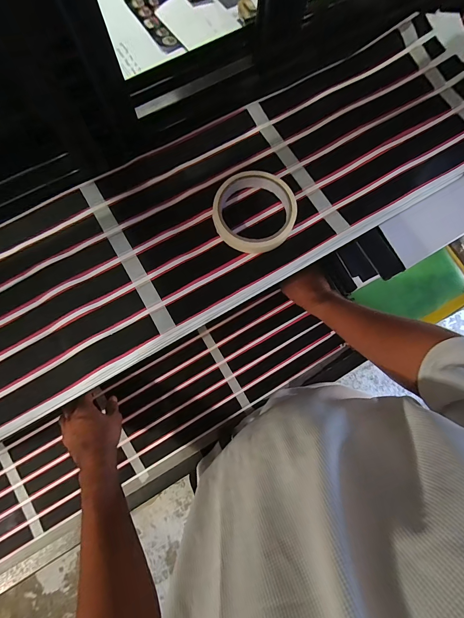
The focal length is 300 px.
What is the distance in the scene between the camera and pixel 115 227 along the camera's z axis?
13.60 inches

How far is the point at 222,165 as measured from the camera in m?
0.377

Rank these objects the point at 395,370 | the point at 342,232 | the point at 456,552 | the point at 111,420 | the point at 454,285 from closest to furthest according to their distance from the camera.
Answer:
1. the point at 456,552
2. the point at 342,232
3. the point at 395,370
4. the point at 111,420
5. the point at 454,285

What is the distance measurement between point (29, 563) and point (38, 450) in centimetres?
20.4

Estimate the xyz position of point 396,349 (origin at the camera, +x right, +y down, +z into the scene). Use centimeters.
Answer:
(21.6, 5.3, 39.1)

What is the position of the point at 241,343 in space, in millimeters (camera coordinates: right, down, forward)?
(19, 72, 619)

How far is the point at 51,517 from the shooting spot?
1.915 feet

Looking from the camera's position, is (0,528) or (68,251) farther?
(0,528)

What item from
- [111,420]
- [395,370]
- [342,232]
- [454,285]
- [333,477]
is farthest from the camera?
[454,285]

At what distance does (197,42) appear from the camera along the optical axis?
410mm

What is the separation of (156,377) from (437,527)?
51.9 centimetres

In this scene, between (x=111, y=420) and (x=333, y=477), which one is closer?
(x=333, y=477)

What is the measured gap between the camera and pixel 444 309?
2.002 feet

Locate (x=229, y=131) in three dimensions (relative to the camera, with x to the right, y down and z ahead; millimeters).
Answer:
(-3, -221, 372)

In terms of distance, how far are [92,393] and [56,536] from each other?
0.291 metres

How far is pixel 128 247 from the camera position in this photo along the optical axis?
0.341 m

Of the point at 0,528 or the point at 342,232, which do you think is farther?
the point at 0,528

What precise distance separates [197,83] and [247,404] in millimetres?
536

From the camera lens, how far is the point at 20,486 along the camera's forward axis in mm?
579

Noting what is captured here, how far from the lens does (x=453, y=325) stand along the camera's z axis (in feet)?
4.742

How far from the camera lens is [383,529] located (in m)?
0.204

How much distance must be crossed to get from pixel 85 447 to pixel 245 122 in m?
0.521

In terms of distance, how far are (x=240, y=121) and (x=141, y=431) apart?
560 mm
